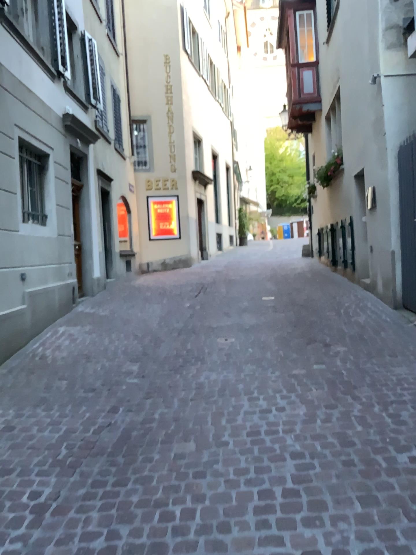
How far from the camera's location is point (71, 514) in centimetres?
217

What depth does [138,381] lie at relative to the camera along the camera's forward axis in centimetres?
397

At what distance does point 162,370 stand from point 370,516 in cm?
254

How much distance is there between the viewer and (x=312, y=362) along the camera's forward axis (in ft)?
13.4

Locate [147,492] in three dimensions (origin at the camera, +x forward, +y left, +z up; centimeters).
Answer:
(228, 29, -108)

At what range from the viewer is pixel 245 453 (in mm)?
2559

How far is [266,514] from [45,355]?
3400mm

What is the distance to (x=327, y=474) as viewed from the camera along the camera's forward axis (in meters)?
2.27

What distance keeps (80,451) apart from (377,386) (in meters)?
2.10

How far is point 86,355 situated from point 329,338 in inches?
98.9

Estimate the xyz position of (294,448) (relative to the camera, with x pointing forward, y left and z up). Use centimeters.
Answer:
(255, -48, -97)

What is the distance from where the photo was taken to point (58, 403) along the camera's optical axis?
3516 millimetres

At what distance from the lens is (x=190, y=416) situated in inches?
124

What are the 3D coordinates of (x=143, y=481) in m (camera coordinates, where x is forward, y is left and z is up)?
(2.38, 0.33, -1.07)

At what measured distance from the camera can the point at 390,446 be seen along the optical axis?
2.48 meters

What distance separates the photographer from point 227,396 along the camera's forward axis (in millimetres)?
3449
